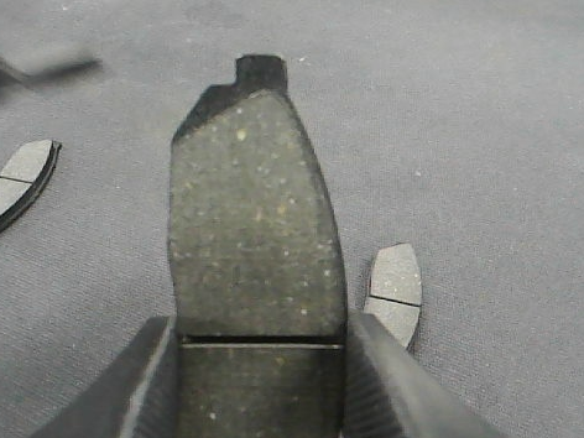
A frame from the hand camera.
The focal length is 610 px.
Query: Which one is closer up, the point at (579,427) or the point at (295,180)?
A. the point at (295,180) B. the point at (579,427)
Result: A
Query: So how far away from us is the point at (249,356) in this picture?
A. 12cm B. 21cm C. 7cm
Result: A
Query: Which is closest to the camera between the point at (359,403) and the point at (481,231)?
A. the point at (359,403) B. the point at (481,231)
Result: A
Query: What's the camera depth reading for the point at (279,262)?
A. 12cm B. 23cm
Result: A
Query: How far is the point at (295,180) located from the point at (359,403)?
A. 4cm B. 6cm C. 3cm D. 9cm
Result: A
Query: I want to know how far the point at (64,230) is from the camera.
A. 45cm B. 130cm C. 77cm D. 221cm
Result: A
